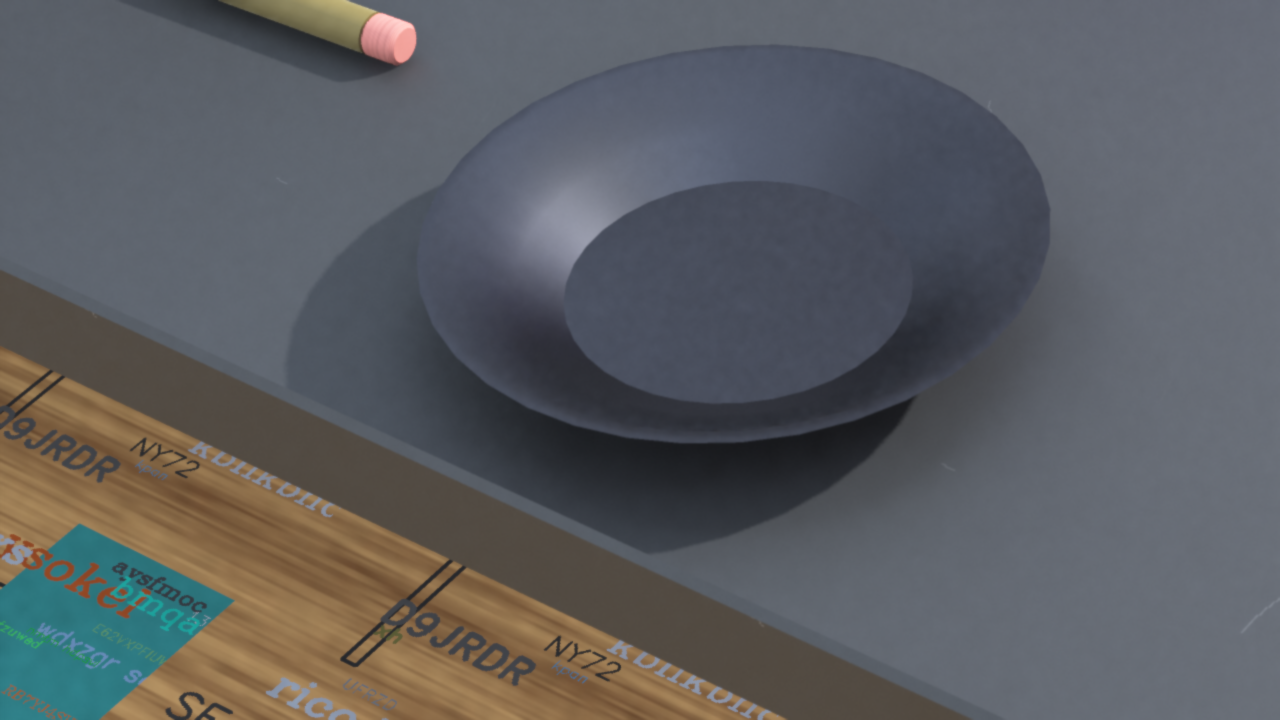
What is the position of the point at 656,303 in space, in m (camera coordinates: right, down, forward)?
(0.004, -0.013, 1.022)

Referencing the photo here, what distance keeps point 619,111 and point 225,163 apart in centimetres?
9.7

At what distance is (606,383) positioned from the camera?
998mm

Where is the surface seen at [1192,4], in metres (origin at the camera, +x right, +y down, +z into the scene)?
(0.132, -0.085, 1.096)

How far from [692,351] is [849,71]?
0.089 m

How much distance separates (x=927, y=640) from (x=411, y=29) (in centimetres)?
24.3

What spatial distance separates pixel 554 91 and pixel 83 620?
89.2cm

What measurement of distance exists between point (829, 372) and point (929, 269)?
0.038 meters

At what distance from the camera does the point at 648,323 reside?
1.017 meters

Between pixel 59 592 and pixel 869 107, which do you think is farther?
pixel 59 592

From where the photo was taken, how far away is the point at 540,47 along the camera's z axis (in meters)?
1.107

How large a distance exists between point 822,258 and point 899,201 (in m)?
0.024

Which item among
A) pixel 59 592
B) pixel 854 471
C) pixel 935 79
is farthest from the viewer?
pixel 59 592

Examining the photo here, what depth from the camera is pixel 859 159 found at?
1047 mm

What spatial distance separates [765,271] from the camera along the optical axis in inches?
40.44

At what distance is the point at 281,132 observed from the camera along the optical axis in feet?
3.576

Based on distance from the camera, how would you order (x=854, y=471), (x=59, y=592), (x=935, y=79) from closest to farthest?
(x=854, y=471)
(x=935, y=79)
(x=59, y=592)

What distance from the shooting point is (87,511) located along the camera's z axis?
199.4 centimetres

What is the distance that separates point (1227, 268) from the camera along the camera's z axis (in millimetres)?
1020

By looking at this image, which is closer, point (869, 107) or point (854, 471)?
point (854, 471)

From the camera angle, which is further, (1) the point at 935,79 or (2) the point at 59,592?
(2) the point at 59,592

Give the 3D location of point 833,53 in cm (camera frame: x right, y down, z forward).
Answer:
(4.5, -7.1, 106.1)

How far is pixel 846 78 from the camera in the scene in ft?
3.466
